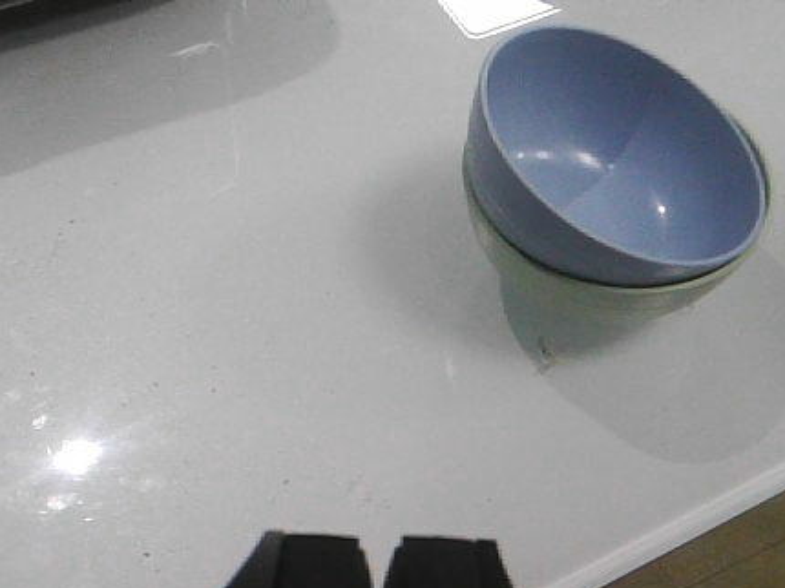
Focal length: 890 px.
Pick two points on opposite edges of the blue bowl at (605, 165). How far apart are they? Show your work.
True span ≈ 13.2 cm
Opposite edges: (471, 116), (763, 214)
Apparent span = √((763 - 471)² + (214 - 116)²) = 308 px
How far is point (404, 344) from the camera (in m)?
0.411
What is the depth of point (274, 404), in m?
0.395
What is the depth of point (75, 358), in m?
0.407
